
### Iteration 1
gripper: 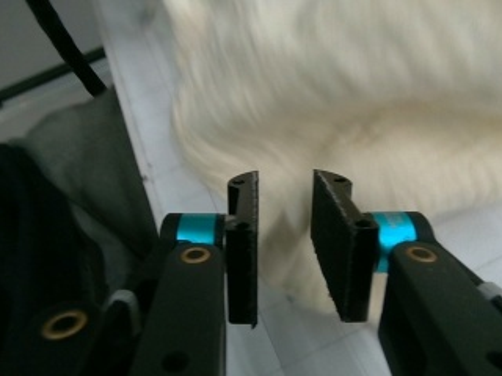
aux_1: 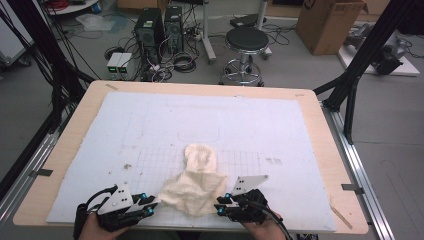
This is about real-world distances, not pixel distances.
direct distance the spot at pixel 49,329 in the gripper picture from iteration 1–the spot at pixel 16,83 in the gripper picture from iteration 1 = 63.7 inches
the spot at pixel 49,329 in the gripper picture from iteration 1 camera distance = 2.0 inches

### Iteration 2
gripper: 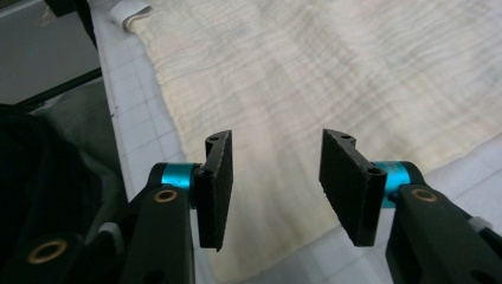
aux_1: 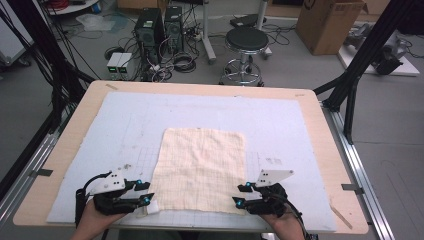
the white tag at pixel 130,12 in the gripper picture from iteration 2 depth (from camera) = 10.7 inches

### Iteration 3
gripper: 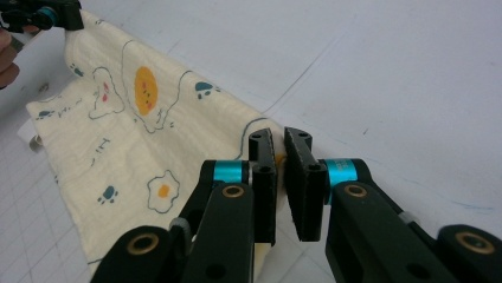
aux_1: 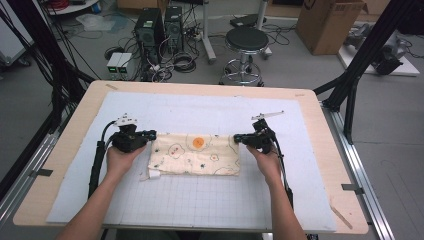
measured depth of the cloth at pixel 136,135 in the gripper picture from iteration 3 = 8.3 inches
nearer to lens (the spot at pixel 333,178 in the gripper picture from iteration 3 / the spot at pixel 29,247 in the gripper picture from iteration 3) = The spot at pixel 333,178 in the gripper picture from iteration 3
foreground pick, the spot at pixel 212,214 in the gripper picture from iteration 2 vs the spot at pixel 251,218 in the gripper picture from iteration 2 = The spot at pixel 212,214 in the gripper picture from iteration 2
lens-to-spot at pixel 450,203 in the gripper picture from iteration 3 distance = 4.4 inches
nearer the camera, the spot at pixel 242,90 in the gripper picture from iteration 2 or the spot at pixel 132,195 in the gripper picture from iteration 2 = The spot at pixel 132,195 in the gripper picture from iteration 2
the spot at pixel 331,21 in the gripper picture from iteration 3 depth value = 7.7 inches
